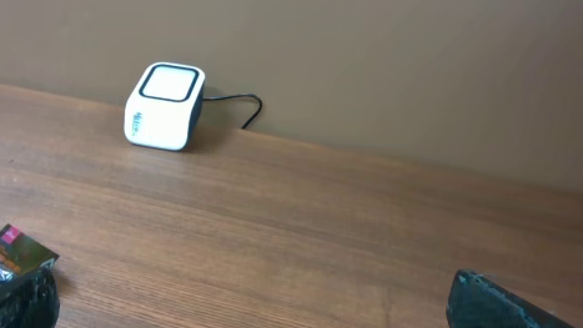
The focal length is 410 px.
For this image, determine the depth of point (241,263).
37.7 centimeters from the camera.
Let me know the depth of point (6,201).
Somewhere near 38.9 centimeters.
Guess how far point (378,82) is from the lens.
Roughly 60.5 centimeters.
Less than 15 centimeters from the camera: is that where point (302,297) is? Yes or no?
No
Measure point (302,297) to point (378,82), straight line.
It comes to 36.2 centimeters.
What's the depth to point (472,193)?
Approximately 58.0 centimeters.
